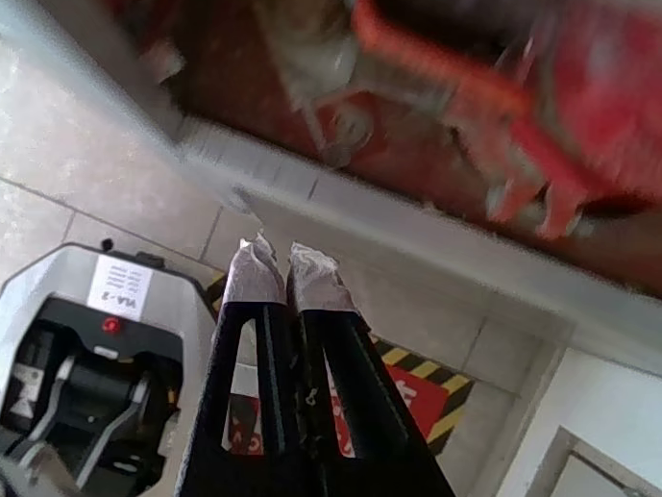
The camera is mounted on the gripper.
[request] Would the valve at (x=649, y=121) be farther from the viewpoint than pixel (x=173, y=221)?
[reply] No
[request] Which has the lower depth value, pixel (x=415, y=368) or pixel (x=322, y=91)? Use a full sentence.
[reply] Of the two, pixel (x=415, y=368) and pixel (x=322, y=91), the one nearest the camera is pixel (x=322, y=91).
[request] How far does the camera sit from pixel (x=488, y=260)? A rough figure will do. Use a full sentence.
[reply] Pixel (x=488, y=260) appears at a camera distance of 15in.
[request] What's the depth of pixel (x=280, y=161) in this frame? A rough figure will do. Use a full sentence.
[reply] The camera sees pixel (x=280, y=161) at a depth of 15in.
